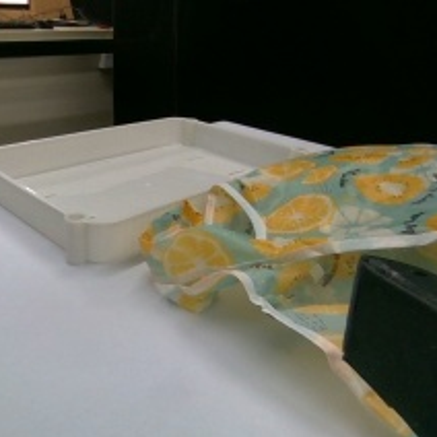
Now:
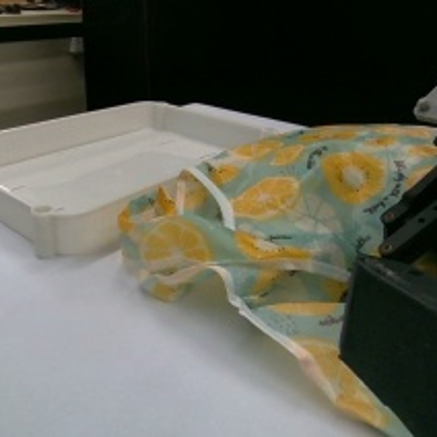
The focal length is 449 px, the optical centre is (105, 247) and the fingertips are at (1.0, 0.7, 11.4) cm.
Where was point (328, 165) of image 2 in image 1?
[362, 183]
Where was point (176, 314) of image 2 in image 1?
[203, 324]
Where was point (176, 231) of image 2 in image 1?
[192, 243]
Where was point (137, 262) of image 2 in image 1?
[162, 276]
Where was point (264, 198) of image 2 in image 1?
[298, 217]
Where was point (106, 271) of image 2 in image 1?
[135, 279]
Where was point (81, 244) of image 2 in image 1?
[112, 252]
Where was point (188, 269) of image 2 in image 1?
[210, 276]
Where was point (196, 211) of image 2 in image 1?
[226, 224]
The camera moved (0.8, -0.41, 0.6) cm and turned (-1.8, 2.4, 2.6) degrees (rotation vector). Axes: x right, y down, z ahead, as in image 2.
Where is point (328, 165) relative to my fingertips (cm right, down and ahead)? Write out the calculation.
Match in image 1: (362, 183)
Lens distortion: small
With the camera's turn undone = (362, 183) rotated by (1.8, -2.4, -2.6) degrees = (335, 159)
Shift in x = 335 − 328 = 7 px, too small to triangulate
Depth by eye ≈ 28.9 cm
Right of the camera = (x − centre x) × depth / focal length = (328 − 105) × 28.9 / 449 = 14.4 cm
Down from the camera = (y − centre y) × depth / focal length = (165 − 247) × 28.9 / 449 = -5.3 cm
Offset = (right, down, depth) − fingertips = (14.4, -5.3, 28.9) − (1.0, 0.7, 11.4) = (13.4, -6.0, 17.5) cm
Between the fingers? no
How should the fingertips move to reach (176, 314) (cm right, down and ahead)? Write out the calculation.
Match in image 1: (203, 324)
Lens distortion: small, but the point shifts too little to triangulate reliably
Depth by eye ≈ 28.2 cm
Right of the camera = (x − centre x) × depth / focal length = (176 − 105) × 28.2 / 449 = 4.5 cm
Down from the camera = (y − centre y) × depth / focal length = (314 − 247) × 28.2 / 449 = 4.2 cm
Offset = (right, down, depth) − fingertips = (4.5, 4.2, 28.2) − (1.0, 0.7, 11.4) = (3.5, 3.5, 16.8) cm
Between the fingers? no
